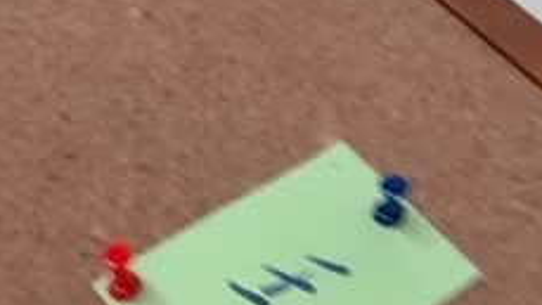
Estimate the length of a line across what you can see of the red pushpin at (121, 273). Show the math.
Actual size: about 1.3 cm
Opposite edges: (112, 242), (130, 301)
Size in pixels = sqrt((130 - 112)^2 + (301 - 242)^2) = 62 px
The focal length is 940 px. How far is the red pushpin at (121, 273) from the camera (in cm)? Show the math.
Depth = focal length * actual size / size in pixels = 940 * 1.3 / 62 = 19.7 cm
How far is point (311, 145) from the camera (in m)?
0.234
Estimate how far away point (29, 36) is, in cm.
25.0
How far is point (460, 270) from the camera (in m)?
0.214
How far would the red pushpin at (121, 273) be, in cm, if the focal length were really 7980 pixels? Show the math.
Depth = focal length * actual size / size in pixels = 7980 * 1.3 / 62 = 167.3 cm
